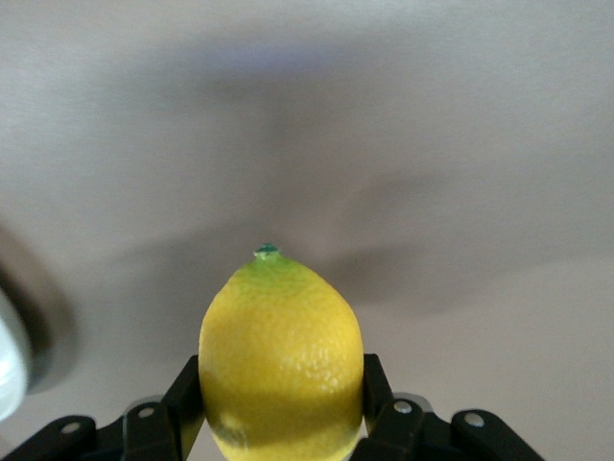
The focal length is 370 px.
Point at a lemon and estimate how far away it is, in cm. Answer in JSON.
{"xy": [280, 345], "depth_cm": 12.0}
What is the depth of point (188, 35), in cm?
16.0
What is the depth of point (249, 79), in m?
0.167
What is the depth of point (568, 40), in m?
0.149
